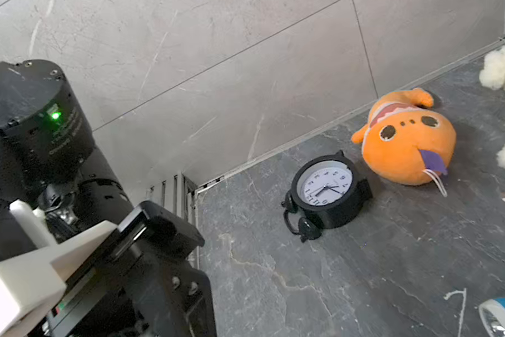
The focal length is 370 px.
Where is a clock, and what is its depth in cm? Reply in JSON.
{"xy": [329, 193], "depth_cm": 55.1}
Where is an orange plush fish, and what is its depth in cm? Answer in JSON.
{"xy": [407, 140], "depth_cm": 48.2}
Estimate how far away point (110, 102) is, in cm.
72.0
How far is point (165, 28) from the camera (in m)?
0.656
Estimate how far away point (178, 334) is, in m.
0.188
